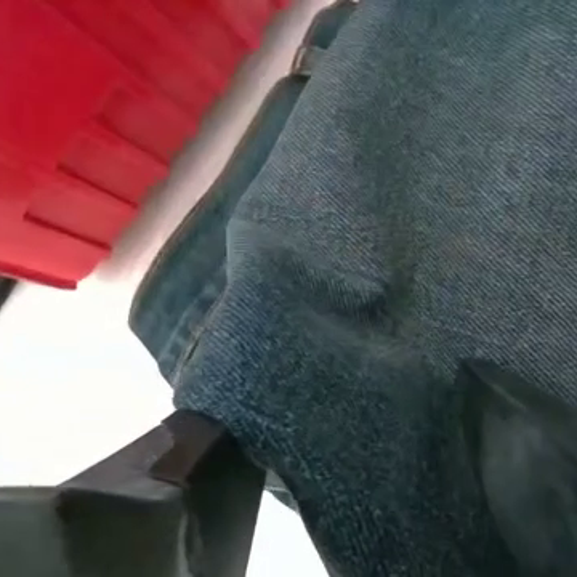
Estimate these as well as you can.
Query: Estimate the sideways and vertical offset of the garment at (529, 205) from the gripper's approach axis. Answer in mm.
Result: It's 43mm to the right and 32mm up.
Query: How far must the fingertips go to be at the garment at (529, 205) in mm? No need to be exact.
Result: 63mm in a straight line.
